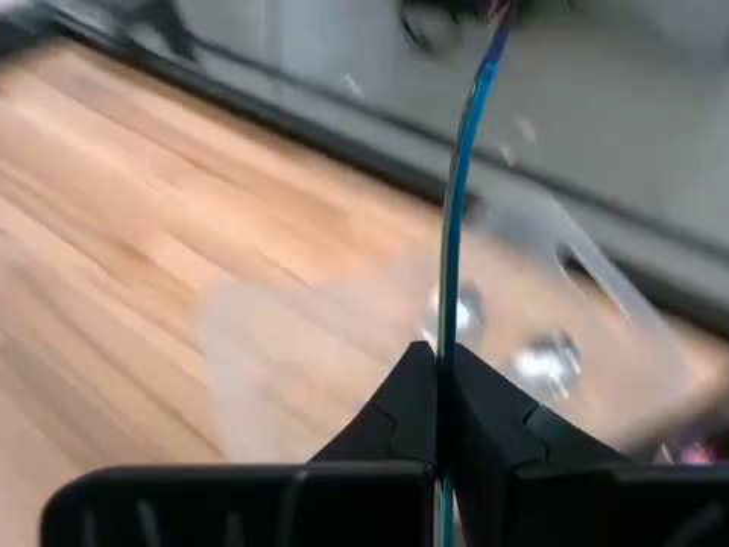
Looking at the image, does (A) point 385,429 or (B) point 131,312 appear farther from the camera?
(B) point 131,312

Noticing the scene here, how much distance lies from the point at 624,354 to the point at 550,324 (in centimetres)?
4.9

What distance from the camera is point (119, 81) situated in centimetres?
52.0

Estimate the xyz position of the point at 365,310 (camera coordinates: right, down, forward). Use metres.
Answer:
(0.001, 0.025, 0.332)

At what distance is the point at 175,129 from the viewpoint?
465 mm

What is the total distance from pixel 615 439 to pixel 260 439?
199mm

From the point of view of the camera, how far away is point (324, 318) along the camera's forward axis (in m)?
0.330

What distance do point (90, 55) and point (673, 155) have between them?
4.834 ft

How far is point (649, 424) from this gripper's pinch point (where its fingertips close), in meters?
0.225

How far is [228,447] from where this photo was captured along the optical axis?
11.08 inches

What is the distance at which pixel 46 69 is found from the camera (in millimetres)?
540

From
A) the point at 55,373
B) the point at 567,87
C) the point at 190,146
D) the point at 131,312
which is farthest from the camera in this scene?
the point at 567,87

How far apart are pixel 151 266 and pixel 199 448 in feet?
0.480

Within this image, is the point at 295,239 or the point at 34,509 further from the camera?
the point at 295,239

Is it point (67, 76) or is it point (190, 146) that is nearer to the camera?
point (190, 146)

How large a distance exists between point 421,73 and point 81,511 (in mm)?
2096

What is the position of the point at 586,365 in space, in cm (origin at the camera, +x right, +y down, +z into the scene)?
(13.8, 5.7, 29.6)

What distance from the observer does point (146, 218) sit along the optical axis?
39.6cm

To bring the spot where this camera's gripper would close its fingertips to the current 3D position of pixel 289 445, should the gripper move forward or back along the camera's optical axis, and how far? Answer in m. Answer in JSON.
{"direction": "forward", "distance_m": 0.171}

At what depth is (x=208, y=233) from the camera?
383mm

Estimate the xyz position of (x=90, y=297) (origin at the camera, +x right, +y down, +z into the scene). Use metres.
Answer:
(-0.189, 0.016, 0.352)

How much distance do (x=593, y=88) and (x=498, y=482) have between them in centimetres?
182.3

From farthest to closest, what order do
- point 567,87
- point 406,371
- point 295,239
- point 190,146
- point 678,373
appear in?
point 567,87 > point 190,146 > point 295,239 > point 678,373 > point 406,371

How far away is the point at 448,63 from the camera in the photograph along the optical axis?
1996 millimetres

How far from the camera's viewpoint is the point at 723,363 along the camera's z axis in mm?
289

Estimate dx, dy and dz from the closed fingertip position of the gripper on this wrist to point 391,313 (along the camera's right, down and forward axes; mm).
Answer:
(0, 8, 221)

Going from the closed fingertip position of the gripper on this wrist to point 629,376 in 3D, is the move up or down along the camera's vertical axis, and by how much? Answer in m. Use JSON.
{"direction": "down", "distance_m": 0.044}
